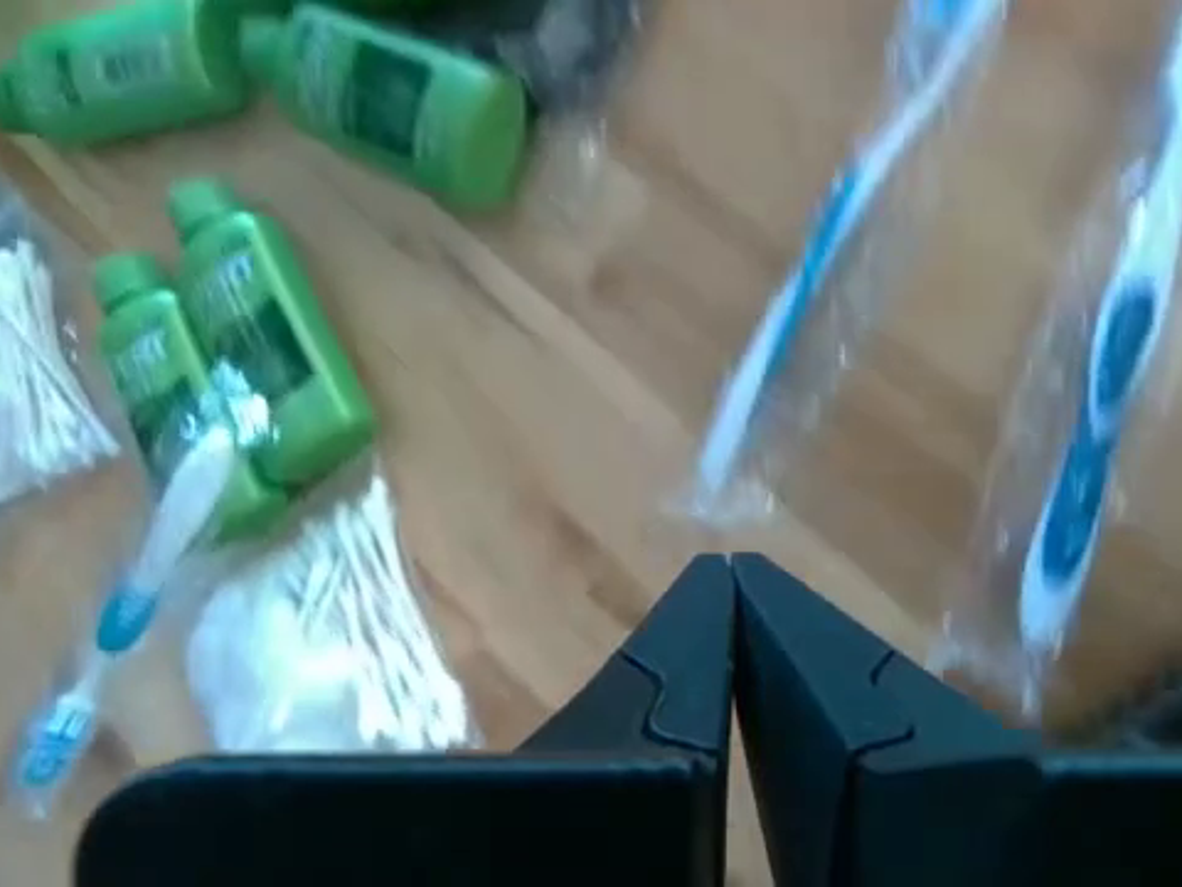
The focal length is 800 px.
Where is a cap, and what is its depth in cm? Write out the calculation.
Location: (131, 274)
Edges: (94, 290), (157, 263)
Apparent span = √((157 - 94)² + (290 - 263)²) = 69 px
Physical span ≈ 2.1 cm
Distance from the camera = focal length × physical span / apparent span = 800 × 2.1 / 69 = 24.3 cm
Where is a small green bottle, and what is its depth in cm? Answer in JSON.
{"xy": [124, 72], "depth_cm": 25.3}
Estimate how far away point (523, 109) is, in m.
0.224
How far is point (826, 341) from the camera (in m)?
0.210
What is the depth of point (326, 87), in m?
0.226
